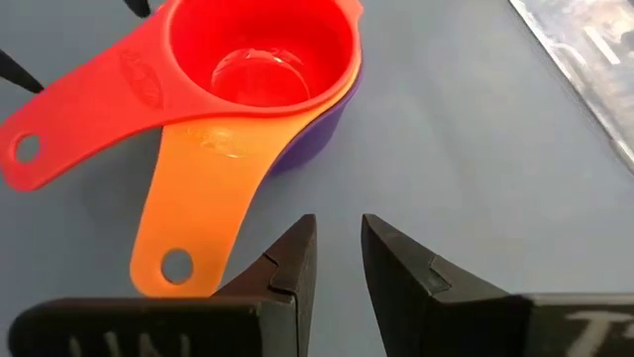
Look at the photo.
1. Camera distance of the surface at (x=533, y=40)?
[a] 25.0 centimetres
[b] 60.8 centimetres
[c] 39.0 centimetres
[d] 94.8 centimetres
a
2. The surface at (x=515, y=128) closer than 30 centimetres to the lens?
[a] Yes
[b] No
a
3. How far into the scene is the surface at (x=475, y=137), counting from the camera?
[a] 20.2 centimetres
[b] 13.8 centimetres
a
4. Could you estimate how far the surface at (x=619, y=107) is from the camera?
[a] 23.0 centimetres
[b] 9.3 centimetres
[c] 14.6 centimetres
a
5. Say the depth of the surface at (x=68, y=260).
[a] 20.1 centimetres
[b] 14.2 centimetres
b
